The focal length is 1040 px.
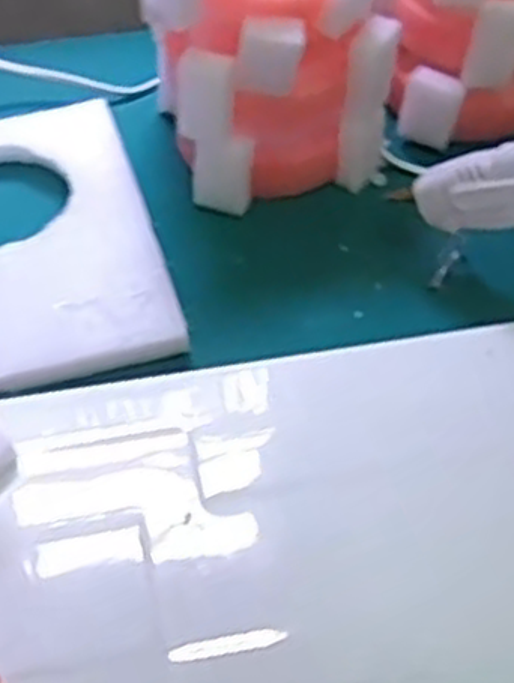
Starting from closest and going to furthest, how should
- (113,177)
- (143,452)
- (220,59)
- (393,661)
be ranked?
(393,661) → (143,452) → (220,59) → (113,177)

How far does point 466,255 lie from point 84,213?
0.19 meters

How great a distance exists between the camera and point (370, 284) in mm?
518

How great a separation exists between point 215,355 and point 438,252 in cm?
13.3

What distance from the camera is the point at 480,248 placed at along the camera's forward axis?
1.728ft

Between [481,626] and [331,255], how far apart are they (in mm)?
210

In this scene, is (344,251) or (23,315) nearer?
(23,315)

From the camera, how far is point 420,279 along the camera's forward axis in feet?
1.70

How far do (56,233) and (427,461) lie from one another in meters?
0.21

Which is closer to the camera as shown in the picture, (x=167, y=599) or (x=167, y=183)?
(x=167, y=599)

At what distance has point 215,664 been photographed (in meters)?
0.38

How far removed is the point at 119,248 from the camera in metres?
0.50

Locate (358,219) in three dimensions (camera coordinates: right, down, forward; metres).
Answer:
(0.054, -0.064, 0.551)

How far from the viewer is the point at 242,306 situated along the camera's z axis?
19.62 inches

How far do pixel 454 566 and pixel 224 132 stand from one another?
0.24 m

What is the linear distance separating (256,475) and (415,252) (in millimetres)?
164

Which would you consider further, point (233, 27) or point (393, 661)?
point (233, 27)

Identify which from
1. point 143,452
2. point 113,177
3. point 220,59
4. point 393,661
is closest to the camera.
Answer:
point 393,661

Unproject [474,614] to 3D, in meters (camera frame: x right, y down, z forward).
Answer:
(0.082, 0.103, 0.395)

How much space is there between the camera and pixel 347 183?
55.9 centimetres

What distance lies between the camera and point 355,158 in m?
0.55

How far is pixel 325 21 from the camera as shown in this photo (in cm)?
47.4

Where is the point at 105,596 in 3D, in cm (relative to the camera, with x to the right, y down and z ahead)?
(-5.6, 9.5, 39.1)
